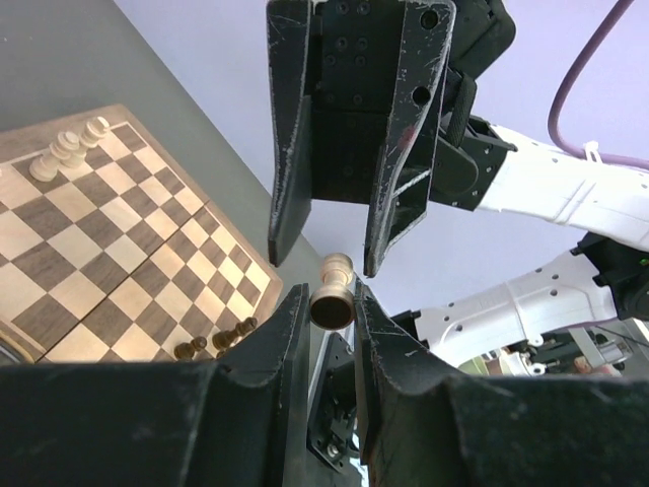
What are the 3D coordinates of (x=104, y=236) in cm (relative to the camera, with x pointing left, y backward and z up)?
(18.9, -33.1, 0.6)

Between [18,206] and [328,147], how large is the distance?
23.7 cm

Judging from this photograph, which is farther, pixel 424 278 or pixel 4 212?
pixel 424 278

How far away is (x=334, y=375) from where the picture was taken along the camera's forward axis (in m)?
0.52

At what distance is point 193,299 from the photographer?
37.7cm

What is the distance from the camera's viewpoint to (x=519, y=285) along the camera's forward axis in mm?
421

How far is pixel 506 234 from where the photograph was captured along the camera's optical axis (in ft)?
2.38

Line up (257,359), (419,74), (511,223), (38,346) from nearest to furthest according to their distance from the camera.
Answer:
(257,359) < (419,74) < (38,346) < (511,223)

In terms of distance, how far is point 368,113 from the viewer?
198 mm

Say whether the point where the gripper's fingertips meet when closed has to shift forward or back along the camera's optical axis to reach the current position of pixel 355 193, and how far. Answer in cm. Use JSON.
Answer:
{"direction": "forward", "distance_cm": 7.4}

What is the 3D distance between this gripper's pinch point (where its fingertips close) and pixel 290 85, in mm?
97

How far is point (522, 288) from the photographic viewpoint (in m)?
0.42

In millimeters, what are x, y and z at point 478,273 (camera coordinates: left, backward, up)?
(-288, -768, -57)

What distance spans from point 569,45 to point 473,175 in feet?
1.35

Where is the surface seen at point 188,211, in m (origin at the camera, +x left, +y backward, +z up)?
(0.157, -0.438, 0.036)

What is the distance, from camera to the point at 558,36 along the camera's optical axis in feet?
1.77

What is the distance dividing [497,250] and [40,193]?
696 millimetres

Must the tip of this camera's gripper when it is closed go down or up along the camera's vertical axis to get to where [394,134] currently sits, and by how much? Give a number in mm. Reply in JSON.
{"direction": "up", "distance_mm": 65}

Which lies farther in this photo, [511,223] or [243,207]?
[511,223]

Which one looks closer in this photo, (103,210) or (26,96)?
(103,210)

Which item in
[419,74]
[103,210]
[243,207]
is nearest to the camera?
[419,74]

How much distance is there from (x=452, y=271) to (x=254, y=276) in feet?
1.45

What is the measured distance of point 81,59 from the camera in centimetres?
46.3

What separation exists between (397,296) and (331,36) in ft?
2.22

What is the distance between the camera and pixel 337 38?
0.610ft

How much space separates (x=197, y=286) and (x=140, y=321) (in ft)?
0.26

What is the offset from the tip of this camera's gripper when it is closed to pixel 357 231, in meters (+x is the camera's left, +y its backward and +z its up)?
(-0.052, -0.616, 0.043)
